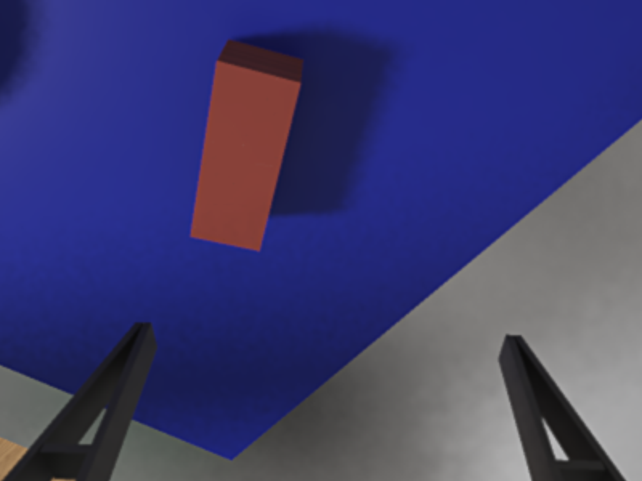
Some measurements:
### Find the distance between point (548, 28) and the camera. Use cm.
17.1 centimeters.

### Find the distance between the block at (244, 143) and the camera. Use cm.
17.2 centimeters.

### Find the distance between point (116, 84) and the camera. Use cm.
18.4 centimeters.

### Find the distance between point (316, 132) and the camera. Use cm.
19.3 centimeters.

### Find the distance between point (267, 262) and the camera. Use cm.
22.8 centimeters.

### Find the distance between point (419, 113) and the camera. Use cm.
18.9 centimeters.

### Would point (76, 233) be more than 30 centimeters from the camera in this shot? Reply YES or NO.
NO

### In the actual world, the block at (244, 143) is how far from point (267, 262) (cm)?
About 6.9 centimeters, straight-line.

